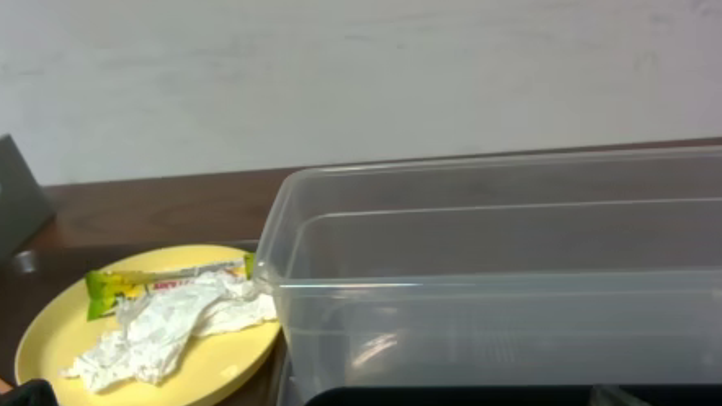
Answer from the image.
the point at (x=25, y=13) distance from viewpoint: 55.3 centimeters
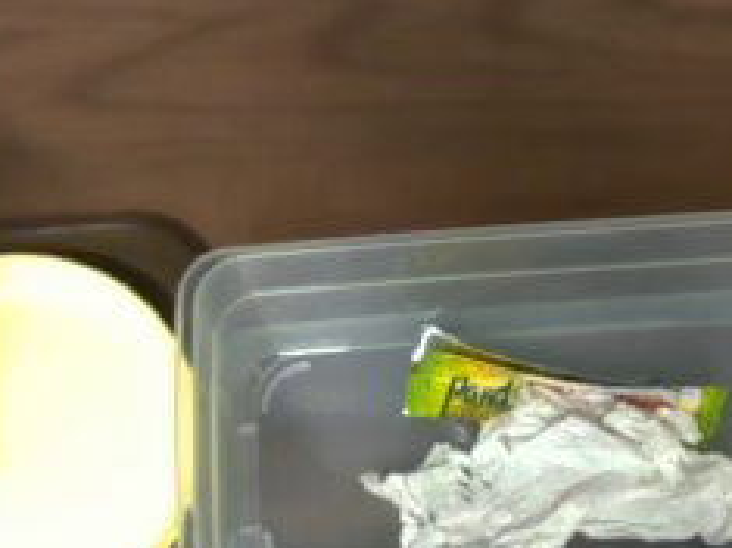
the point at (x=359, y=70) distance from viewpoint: 54.5 centimeters
